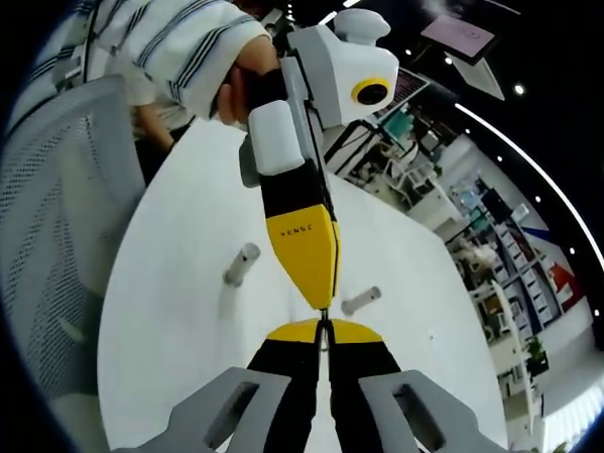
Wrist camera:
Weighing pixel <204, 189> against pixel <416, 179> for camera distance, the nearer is pixel <204, 189>.
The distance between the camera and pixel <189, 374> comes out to fifteen centimetres.
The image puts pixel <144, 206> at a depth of twenty-two centimetres.
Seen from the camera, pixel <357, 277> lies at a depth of thirty-eight centimetres.
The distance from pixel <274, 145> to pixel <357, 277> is thirty-four centimetres.
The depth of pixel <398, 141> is one hundred sixty-five centimetres.
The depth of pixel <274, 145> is nine centimetres.
